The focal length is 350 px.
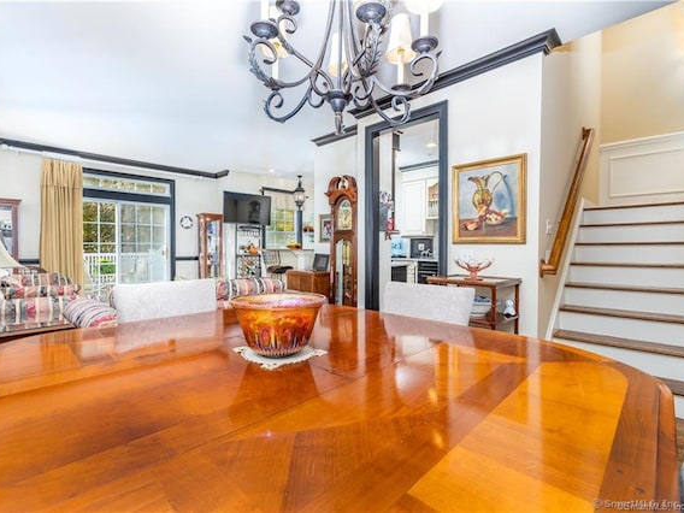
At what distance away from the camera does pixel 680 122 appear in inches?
161

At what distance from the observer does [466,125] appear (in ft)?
10.00

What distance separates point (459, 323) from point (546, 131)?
2.03 meters

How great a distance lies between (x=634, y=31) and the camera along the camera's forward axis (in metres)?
4.34

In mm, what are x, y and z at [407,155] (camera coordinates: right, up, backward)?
(1085, 1673, -5814)

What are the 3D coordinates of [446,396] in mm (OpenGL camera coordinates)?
(229, -310, -774)

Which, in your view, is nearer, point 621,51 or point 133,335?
point 133,335

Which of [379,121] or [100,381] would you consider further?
[379,121]

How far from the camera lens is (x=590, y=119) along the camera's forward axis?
13.4ft

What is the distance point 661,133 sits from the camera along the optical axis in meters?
4.19

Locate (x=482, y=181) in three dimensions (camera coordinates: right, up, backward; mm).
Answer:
(1168, 629, -2935)

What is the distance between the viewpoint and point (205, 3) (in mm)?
2133

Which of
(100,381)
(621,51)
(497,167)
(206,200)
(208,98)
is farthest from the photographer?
(206,200)

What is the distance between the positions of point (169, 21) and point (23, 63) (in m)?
1.51

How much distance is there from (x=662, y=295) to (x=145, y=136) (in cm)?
589

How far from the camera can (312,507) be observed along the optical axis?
0.44 metres

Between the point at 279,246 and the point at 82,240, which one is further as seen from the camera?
the point at 279,246

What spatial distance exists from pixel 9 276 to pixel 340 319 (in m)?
4.65

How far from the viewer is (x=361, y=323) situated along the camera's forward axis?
1484 mm

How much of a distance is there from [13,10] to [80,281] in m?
4.22

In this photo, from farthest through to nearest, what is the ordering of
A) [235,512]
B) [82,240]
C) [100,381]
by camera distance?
1. [82,240]
2. [100,381]
3. [235,512]

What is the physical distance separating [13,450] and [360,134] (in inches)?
152

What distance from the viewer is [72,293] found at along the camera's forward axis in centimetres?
353
